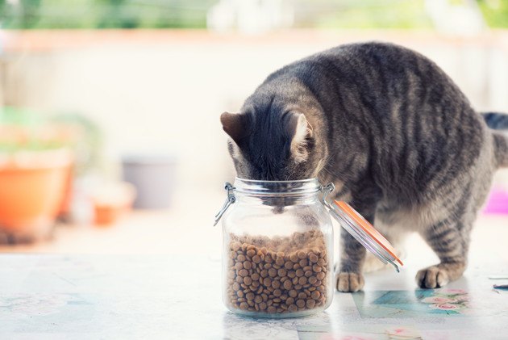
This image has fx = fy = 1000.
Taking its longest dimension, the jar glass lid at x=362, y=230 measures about 11 cm.
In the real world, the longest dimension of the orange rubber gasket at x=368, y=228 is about 9 cm.
